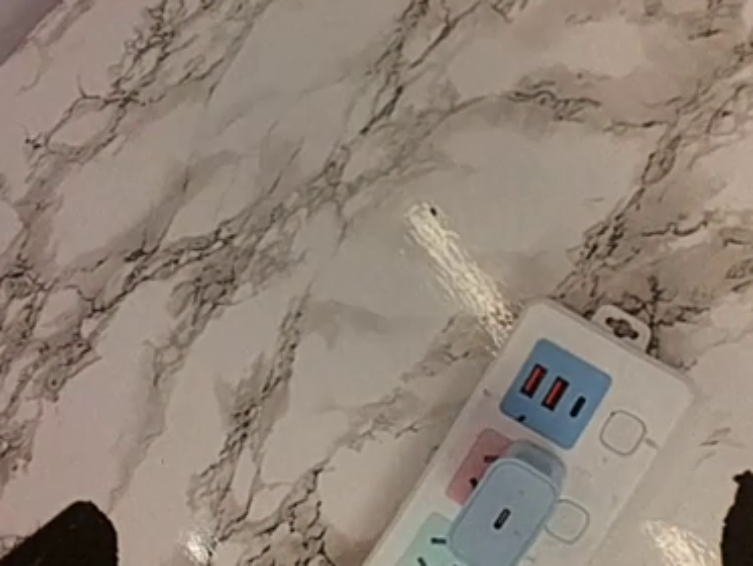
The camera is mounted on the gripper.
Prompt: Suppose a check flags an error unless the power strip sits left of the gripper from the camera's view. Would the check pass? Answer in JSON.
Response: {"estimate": "no"}

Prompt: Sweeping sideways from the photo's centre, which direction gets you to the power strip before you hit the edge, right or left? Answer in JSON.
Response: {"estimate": "right"}

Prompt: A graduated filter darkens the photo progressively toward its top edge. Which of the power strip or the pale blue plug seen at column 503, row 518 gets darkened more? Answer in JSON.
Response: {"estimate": "the power strip"}

